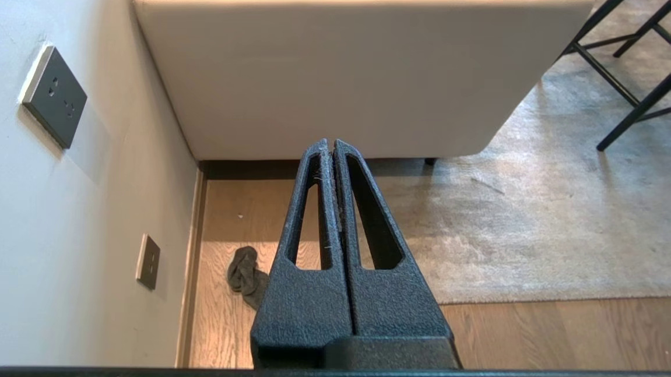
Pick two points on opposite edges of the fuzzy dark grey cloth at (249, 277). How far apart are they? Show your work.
Actual size: about 10.1 cm
Endpoints: (230, 287), (262, 271)
Size in pixels = sqrt((262 - 230)^2 + (287 - 271)^2) = 36 px
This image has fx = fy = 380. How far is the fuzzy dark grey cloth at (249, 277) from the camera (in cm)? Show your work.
Depth = focal length * actual size / size in pixels = 380 * 10.1 / 36 = 106.6 cm
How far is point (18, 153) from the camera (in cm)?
36.5
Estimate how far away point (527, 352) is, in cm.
99.8
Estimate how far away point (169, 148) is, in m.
0.875
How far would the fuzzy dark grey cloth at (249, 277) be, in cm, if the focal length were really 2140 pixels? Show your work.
Depth = focal length * actual size / size in pixels = 2140 * 10.1 / 36 = 600.4 cm
